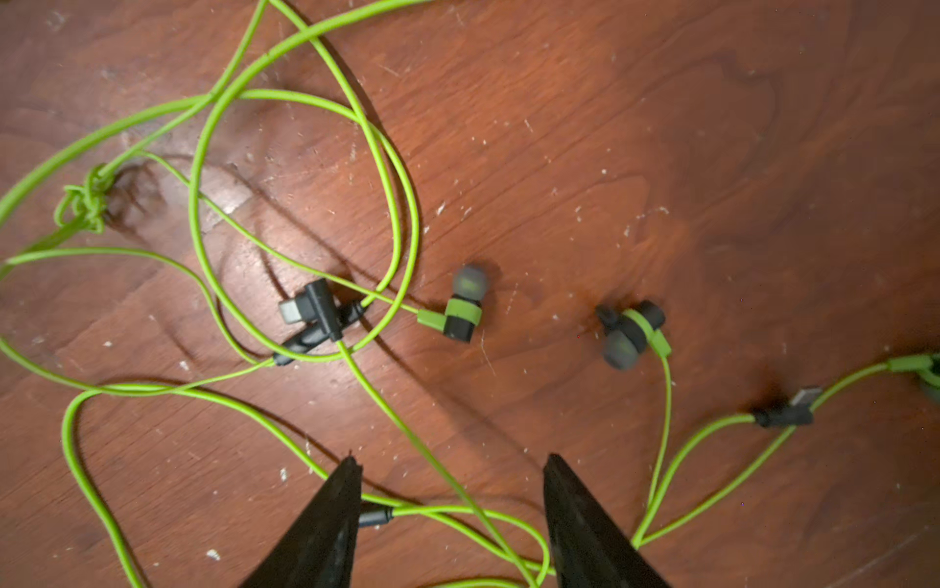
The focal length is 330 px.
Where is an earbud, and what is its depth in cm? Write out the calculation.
Pixel: (631, 329)
Edges: (605, 339), (659, 329)
Apparent span = sqrt((659 - 605)**2 + (339 - 329)**2) = 55 px
True span ~ 1.9 cm
Distance = focal length * true span / apparent span = 330 * 1.9 / 55 = 11.4 cm
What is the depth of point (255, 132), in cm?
10.0
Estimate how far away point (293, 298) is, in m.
0.11
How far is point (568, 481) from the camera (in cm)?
8.2
